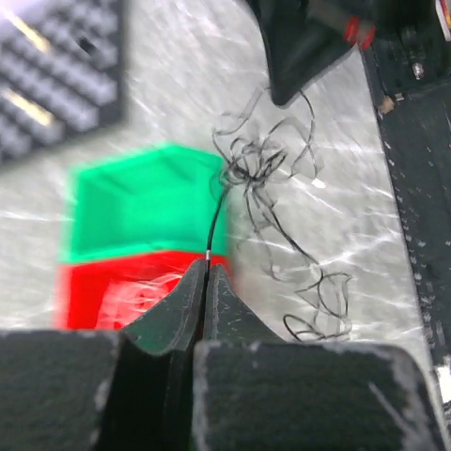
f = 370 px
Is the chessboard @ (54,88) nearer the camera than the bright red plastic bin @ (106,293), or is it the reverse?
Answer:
The bright red plastic bin.
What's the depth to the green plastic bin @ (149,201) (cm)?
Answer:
About 49.7 cm.
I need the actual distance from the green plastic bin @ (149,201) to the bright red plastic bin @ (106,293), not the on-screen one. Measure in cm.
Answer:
About 13.3 cm.
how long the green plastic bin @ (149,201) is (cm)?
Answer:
About 17.9 cm.
